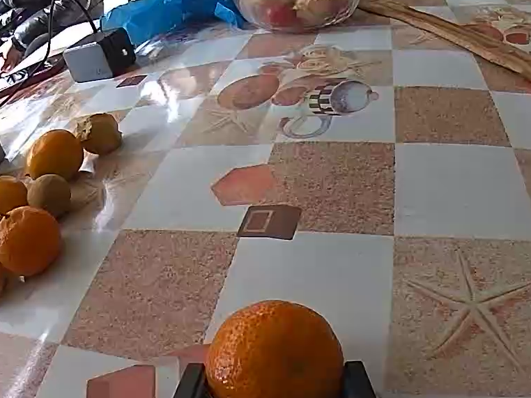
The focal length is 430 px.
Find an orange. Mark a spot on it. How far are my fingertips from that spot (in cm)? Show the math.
Where the fingertips would meet: at (278, 381), depth ≈ 12.9 cm
Orange: at (274, 368), depth ≈ 10.2 cm
Forward = object depth − fingertip depth = 10.2 − 12.9 = -2.7 cm
Right of the fingertips ≈ -0.1 cm
Down from the fingertips ≈ -1.1 cm
Straight-line distance = √(forward² + right² + down²) = √((-2.7)² + (-0.1)² + (-1.1)²) = 2.9 cm
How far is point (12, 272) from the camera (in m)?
0.182
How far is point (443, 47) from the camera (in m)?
0.279
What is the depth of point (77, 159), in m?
0.237
